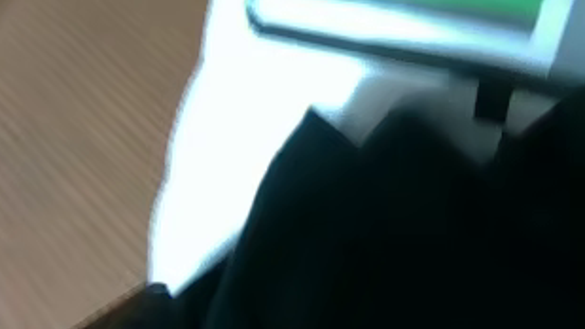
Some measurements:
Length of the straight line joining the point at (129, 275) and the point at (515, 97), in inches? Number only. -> 7.2
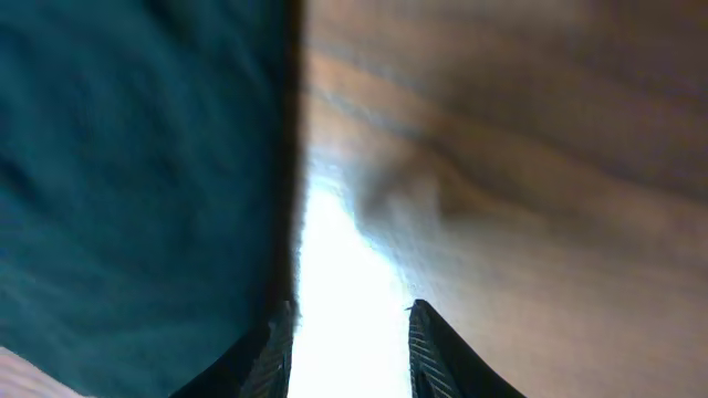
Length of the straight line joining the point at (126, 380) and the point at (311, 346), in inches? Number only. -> 3.3
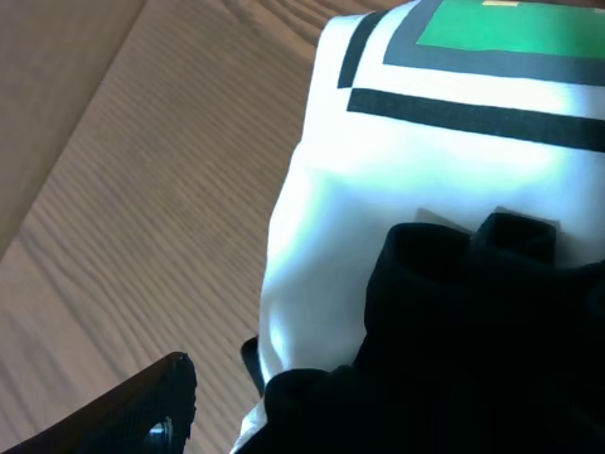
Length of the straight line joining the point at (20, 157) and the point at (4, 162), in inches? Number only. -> 0.3
